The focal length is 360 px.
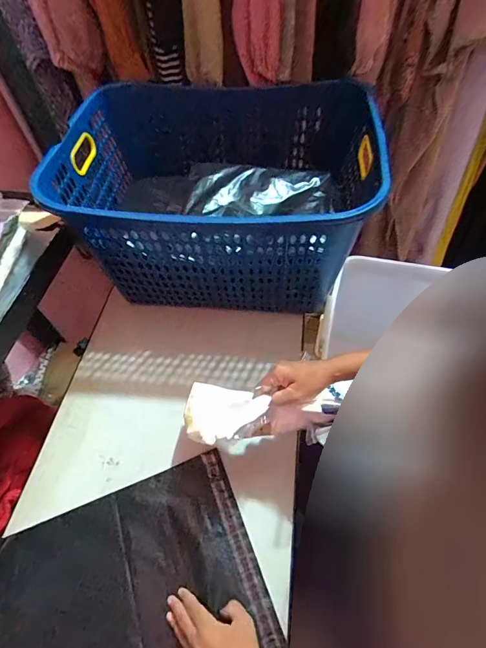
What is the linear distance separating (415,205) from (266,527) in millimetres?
900

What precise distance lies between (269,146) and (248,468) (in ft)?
2.21

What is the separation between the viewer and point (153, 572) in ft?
1.72

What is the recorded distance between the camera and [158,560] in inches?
20.87

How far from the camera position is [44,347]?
1.19 meters

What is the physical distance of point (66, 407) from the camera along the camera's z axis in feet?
2.28

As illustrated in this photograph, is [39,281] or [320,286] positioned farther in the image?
[39,281]

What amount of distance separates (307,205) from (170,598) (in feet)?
2.14

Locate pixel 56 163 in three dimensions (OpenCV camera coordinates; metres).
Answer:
(-0.320, -0.275, 0.617)

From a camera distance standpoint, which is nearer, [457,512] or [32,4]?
[457,512]

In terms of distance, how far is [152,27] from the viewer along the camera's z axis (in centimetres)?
74.5

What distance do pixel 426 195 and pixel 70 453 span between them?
1.04 m

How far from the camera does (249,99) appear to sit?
0.72 m

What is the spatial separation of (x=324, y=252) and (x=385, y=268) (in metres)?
0.27

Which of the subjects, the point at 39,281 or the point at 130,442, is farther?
the point at 39,281

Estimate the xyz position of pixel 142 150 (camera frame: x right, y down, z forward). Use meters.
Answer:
(-0.231, -0.399, 0.828)

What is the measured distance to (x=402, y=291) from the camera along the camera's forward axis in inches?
32.18

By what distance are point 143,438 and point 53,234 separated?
0.40 m

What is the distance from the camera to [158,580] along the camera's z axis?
0.52 m

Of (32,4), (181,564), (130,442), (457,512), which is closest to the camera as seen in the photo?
(457,512)

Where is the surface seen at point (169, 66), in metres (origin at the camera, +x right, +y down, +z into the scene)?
(-0.165, -0.578, 0.807)

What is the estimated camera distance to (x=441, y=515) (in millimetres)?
449

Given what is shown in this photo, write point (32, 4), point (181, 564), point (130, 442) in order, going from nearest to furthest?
point (181, 564)
point (130, 442)
point (32, 4)
